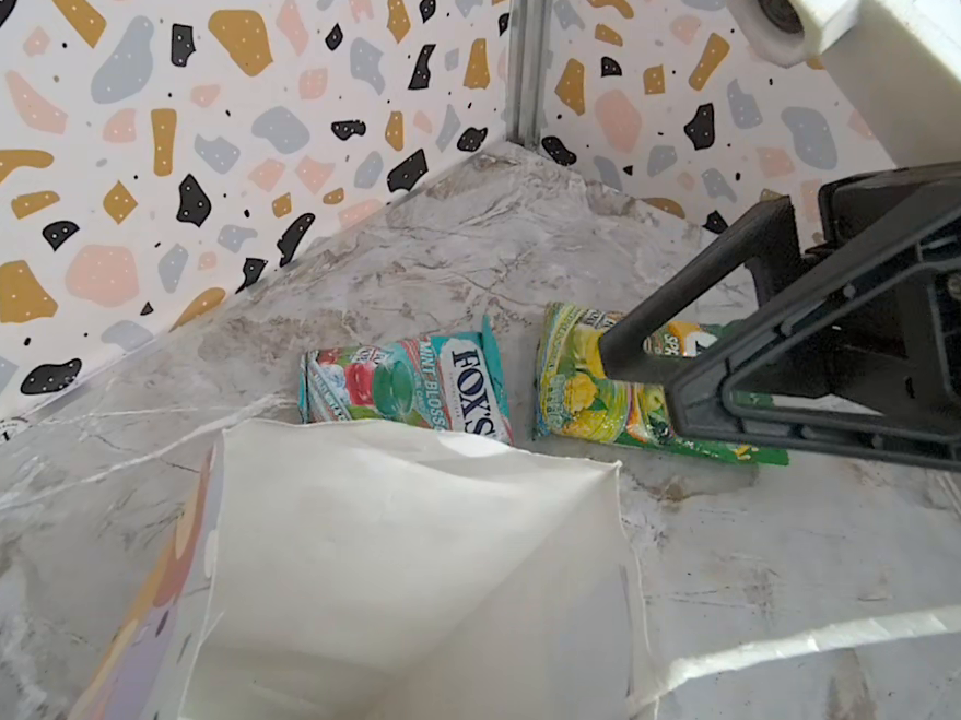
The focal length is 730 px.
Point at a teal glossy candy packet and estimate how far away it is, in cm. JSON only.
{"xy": [420, 379], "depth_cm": 52.6}
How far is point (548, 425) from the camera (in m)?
0.505
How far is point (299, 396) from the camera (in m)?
0.528
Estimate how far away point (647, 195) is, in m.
0.789
